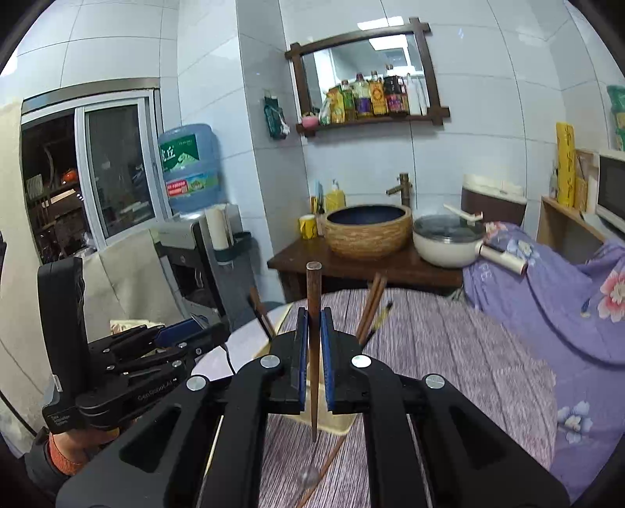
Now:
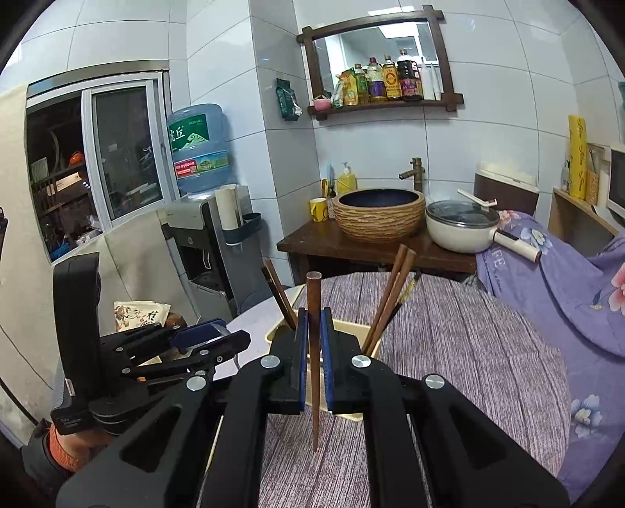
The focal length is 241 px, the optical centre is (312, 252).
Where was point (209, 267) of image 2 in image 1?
[202, 285]
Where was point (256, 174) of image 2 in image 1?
[245, 193]
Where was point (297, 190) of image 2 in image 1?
[286, 207]
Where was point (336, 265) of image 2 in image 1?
[325, 282]
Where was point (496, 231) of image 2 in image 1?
[482, 244]
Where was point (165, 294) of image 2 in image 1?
[159, 311]
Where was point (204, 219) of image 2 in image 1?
[196, 238]
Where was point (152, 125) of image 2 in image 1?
[144, 143]
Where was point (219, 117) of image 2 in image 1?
[209, 137]
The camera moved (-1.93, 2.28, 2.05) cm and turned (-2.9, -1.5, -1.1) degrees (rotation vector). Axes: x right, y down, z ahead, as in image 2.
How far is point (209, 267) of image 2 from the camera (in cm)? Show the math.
In image 1: (202, 285)
Lens distortion: too large to triangulate
Depth ~ 103.1 cm
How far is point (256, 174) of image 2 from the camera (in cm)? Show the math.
In image 1: (245, 193)
Lens distortion: small
Without the rotation = (245, 193) rotated by (2.9, 1.5, 1.1) degrees = (252, 179)
Disparity in y = 179 - 174 = 5 px, too small to triangulate
Depth ~ 101.5 cm
